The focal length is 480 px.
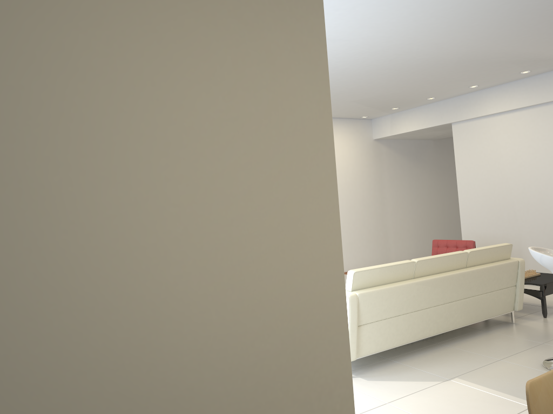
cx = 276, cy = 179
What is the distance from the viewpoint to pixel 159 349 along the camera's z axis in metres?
1.65

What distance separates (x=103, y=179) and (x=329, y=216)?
0.96 m

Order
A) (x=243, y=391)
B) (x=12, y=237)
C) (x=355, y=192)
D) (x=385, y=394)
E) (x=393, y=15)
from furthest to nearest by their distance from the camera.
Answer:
(x=355, y=192)
(x=393, y=15)
(x=385, y=394)
(x=243, y=391)
(x=12, y=237)

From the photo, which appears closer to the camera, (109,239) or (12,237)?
(12,237)

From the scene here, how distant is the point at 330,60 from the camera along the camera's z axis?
565 cm

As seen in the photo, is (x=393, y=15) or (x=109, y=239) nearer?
(x=109, y=239)

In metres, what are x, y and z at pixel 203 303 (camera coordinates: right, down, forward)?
(-0.26, 0.45, 1.74)

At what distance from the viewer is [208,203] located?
5.85ft

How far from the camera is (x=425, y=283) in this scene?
14.9 ft

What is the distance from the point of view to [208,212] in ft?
5.85

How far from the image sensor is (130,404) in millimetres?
1583

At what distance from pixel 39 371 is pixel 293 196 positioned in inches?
42.6

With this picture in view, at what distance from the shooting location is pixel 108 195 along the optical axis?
1598mm

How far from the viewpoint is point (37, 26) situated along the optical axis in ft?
5.01

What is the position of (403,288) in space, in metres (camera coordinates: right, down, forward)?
(1.16, 1.01, 4.37)

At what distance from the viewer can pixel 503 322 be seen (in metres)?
5.53

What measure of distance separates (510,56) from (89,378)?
20.2 ft

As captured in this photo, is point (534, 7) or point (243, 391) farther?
point (534, 7)

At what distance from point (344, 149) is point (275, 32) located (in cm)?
785

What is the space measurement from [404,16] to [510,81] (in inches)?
154

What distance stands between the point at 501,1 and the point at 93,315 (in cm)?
422

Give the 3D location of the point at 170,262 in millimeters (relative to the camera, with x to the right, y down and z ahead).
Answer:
(-374, 296, 1692)

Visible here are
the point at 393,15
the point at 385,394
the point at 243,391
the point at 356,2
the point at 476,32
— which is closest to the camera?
the point at 243,391
